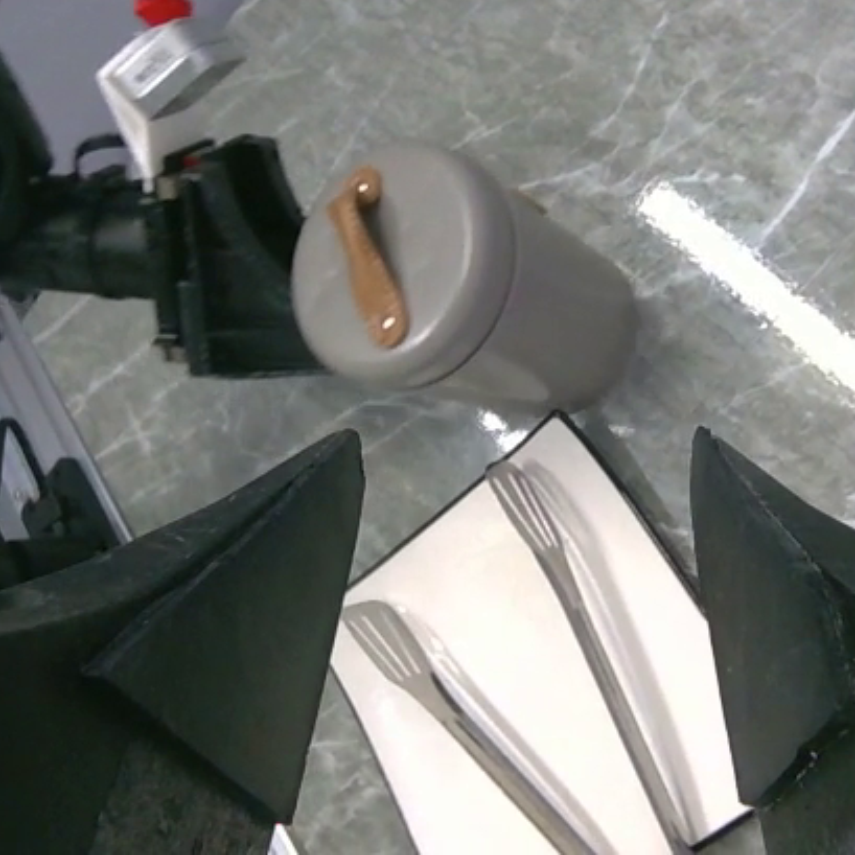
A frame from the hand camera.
Prompt: At what distance from the camera does the grey container appear?
[A] 34.4 centimetres [B] 62.7 centimetres
Response: A

Prompt: From this photo, how wide is the grey container?
[A] 16.1 centimetres [B] 5.4 centimetres [C] 3.2 centimetres [D] 9.4 centimetres
Response: D

Prompt: What distance separates the brown strap at 379,302 from the grey lid at 440,222?
[A] 4.0 centimetres [B] 7.9 centimetres [C] 5.6 centimetres [D] 11.3 centimetres
Response: A

